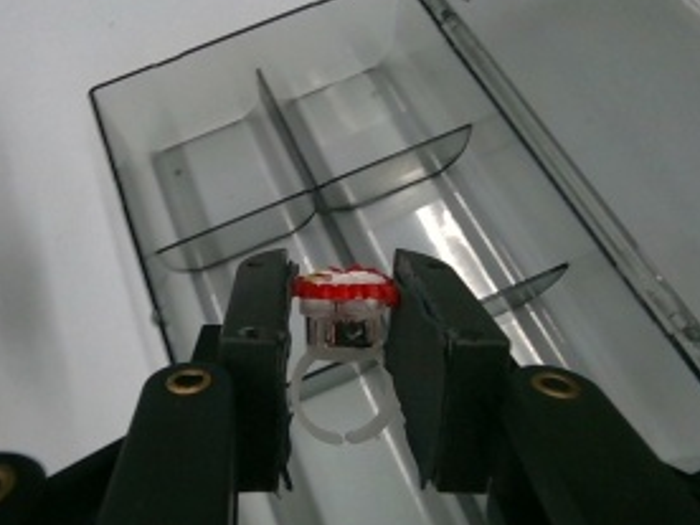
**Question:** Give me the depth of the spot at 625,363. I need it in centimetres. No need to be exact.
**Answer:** 18 cm.

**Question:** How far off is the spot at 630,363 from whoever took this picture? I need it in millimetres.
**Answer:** 177 mm.

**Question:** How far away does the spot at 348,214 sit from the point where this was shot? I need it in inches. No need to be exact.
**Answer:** 8 in.

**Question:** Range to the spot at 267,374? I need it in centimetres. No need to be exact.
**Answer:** 7 cm.

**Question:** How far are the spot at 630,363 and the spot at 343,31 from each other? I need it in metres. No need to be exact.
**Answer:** 0.15 m.

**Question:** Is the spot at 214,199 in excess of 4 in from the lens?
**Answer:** Yes.

